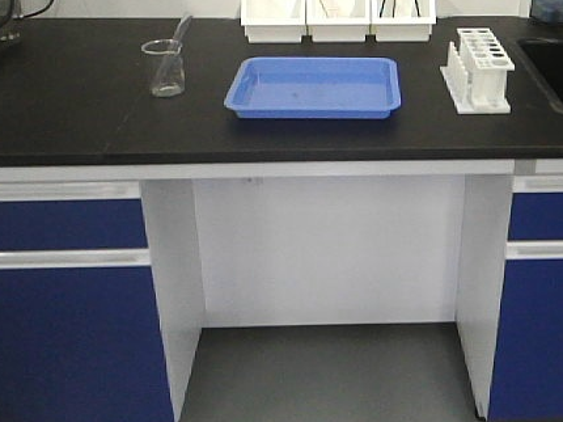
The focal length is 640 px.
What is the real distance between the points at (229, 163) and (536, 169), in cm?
54.7
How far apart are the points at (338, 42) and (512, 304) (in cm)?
72.5
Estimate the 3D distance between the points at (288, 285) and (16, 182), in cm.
75.8
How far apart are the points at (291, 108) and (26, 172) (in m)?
0.48
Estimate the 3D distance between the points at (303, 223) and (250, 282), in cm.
22.6
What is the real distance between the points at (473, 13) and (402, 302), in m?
0.80
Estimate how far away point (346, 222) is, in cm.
161.5
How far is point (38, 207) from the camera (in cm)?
117.5
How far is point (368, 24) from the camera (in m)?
1.56
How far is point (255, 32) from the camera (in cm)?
155.4
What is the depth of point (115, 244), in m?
1.22
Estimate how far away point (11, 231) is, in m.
1.19
